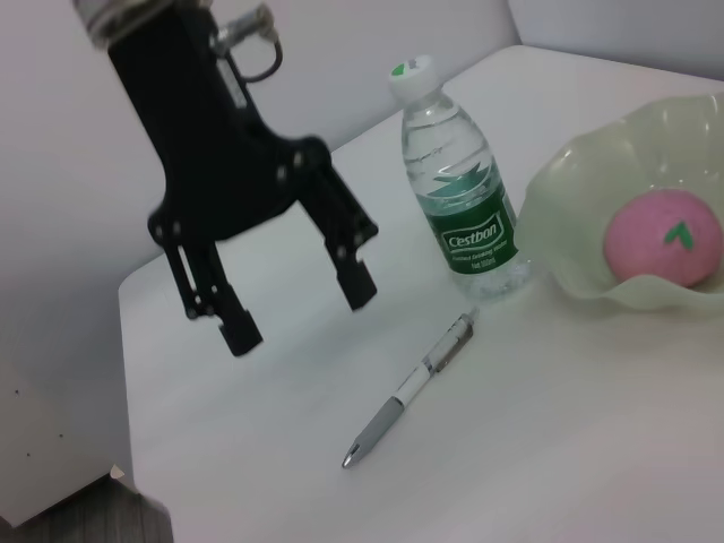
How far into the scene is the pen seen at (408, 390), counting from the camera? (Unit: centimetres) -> 45.4 centimetres
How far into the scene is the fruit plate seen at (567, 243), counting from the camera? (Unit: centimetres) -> 47.0 centimetres
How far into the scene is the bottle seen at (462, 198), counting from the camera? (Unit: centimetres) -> 45.6 centimetres
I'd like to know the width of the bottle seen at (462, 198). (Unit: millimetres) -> 57 millimetres
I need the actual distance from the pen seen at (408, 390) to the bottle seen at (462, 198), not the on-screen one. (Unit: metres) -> 0.133 metres
